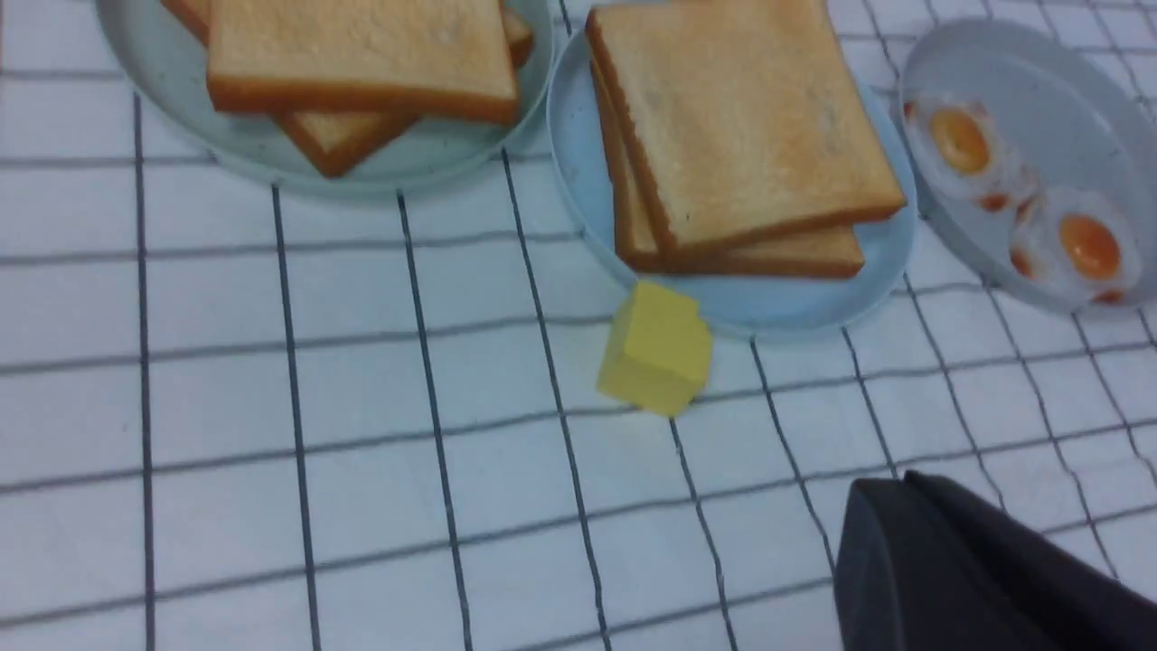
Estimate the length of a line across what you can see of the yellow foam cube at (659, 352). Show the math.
Physical size ≈ 4.7 cm
Endpoints: (641, 407), (679, 294)
Size in the image = √((679 - 641)² + (407 - 294)²) = 119 px
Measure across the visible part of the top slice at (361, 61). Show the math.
Physical size ≈ 11.2 cm
Endpoints: (209, 61), (511, 61)
Size in the image = 511 - 209 = 302 px
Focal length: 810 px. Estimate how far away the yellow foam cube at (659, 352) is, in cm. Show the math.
Depth = focal length × physical size / size in the image = 810 × 4.7 / 119 = 32.0 cm
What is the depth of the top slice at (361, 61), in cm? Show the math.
Depth = focal length × physical size / size in the image = 810 × 11.2 / 302 = 30.0 cm
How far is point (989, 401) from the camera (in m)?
0.386
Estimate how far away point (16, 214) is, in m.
0.288
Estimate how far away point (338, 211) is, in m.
0.326
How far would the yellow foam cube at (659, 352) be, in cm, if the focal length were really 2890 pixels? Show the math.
Depth = focal length × physical size / size in the image = 2890 × 4.7 / 119 = 114.1 cm
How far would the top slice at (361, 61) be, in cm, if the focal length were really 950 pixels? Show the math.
Depth = focal length × physical size / size in the image = 950 × 11.2 / 302 = 35.2 cm
